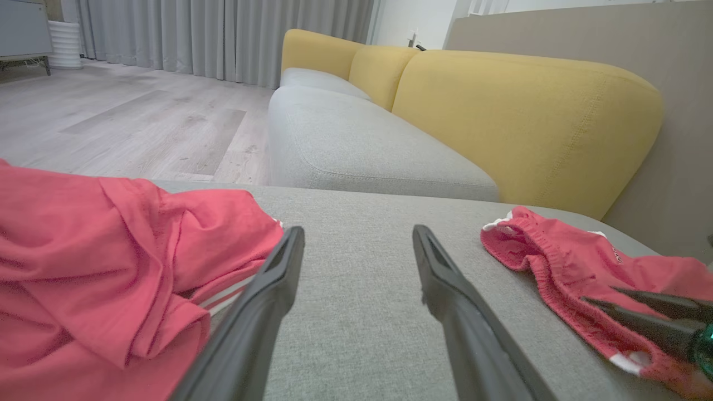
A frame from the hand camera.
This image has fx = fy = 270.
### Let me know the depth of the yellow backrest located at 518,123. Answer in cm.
74.8

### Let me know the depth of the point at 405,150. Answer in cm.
70.0

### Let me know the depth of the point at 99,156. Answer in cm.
104.4

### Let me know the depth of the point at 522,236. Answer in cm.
27.9

